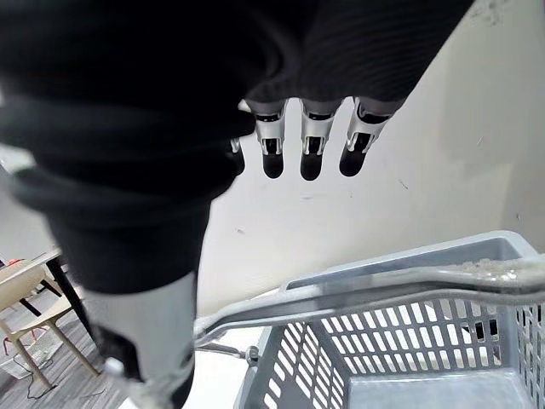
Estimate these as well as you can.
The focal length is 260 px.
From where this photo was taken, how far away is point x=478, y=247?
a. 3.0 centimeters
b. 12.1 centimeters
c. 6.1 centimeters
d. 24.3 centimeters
d

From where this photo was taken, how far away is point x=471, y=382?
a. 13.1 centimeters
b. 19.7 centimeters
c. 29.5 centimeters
c

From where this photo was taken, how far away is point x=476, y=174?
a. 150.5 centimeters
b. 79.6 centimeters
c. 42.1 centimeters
c

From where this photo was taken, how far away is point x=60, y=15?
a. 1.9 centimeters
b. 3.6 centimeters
b

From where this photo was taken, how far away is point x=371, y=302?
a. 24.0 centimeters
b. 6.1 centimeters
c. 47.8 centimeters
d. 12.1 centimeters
d

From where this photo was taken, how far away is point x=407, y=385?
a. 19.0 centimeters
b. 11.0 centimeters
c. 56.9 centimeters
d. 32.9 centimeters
d

